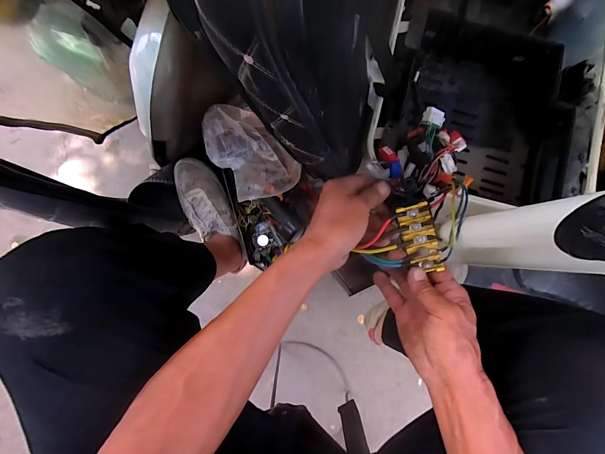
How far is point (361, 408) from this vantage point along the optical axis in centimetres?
89.4

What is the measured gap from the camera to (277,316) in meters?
0.30

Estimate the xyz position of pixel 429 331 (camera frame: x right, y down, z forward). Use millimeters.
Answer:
(132, 108, 317)

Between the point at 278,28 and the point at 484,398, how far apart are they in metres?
0.35

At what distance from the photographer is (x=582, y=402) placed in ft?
0.90

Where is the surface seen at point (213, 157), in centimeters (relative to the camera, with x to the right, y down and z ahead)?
(-15.4, -12.1, 53.4)

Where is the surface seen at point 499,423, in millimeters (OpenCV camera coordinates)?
(185, 183, 287)

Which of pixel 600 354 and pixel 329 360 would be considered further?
pixel 329 360

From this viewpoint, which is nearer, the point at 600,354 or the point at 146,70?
the point at 600,354

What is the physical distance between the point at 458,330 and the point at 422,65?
408mm

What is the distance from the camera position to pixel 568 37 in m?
0.52

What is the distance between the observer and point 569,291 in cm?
66.1

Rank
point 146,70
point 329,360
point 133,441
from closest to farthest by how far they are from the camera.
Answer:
point 133,441
point 146,70
point 329,360

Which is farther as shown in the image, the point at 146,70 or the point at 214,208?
the point at 214,208

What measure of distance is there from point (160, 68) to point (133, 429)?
407mm

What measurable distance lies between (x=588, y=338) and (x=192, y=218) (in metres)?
0.64

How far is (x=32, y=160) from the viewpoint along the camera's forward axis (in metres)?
0.97

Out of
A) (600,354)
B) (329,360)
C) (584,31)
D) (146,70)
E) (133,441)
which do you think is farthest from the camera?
(329,360)

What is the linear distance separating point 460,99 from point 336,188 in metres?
0.31

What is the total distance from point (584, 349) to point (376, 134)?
12.48 inches

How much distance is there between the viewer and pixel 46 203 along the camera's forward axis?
31.9cm

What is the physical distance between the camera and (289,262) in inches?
12.10

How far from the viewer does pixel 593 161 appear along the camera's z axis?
0.41m
